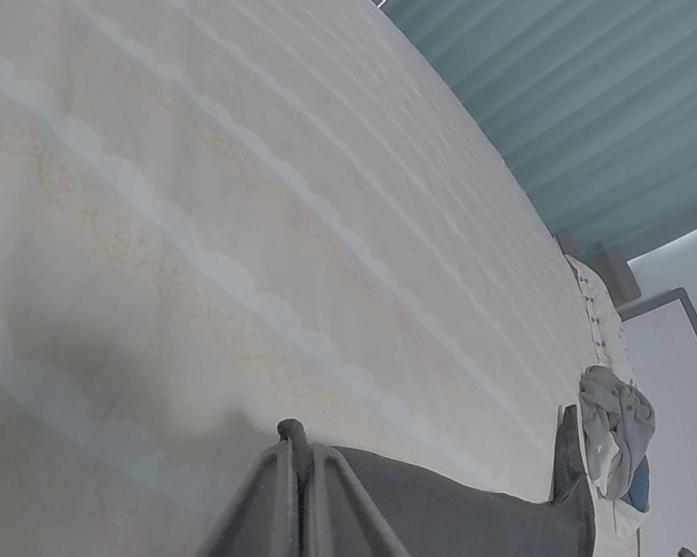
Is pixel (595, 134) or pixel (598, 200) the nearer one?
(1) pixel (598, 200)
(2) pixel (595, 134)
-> 2
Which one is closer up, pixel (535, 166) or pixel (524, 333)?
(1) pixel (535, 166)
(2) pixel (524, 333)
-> 2
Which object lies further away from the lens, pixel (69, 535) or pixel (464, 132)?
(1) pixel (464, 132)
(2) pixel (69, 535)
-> 1
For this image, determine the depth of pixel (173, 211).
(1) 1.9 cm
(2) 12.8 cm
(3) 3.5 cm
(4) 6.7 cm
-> 2
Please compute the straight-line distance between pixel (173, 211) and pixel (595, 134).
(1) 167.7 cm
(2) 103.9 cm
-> 1
